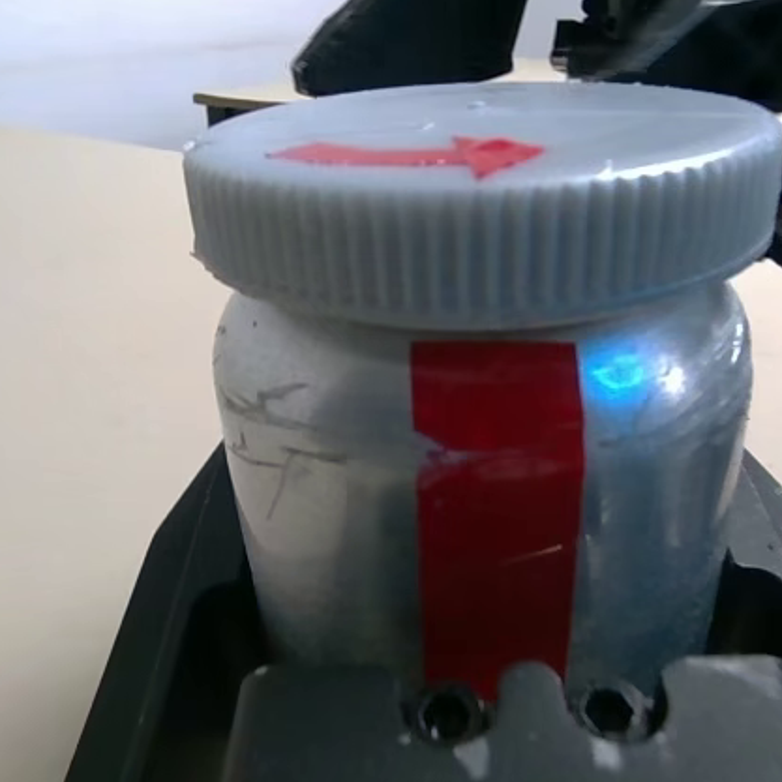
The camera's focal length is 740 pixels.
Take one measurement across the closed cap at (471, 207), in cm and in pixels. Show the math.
Real size ≈ 5.4 cm
Edges: (190, 207), (775, 207)
Apparent size = 775 - 190 = 585 px
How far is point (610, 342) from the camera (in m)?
0.066
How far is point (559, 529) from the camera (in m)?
0.070
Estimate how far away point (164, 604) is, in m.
0.080
